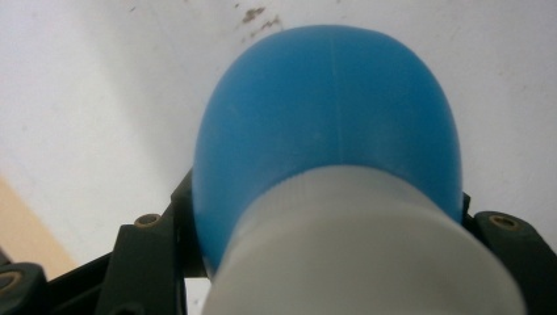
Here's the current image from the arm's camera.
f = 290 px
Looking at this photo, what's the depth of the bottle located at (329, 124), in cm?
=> around 8.5 cm
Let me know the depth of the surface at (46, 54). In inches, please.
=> around 8.5 in
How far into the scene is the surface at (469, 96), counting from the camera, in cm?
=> around 20.0 cm
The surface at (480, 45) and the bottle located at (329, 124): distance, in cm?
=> around 17.1 cm
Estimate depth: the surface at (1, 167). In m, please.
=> around 0.251 m
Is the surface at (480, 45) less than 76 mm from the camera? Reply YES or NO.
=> NO
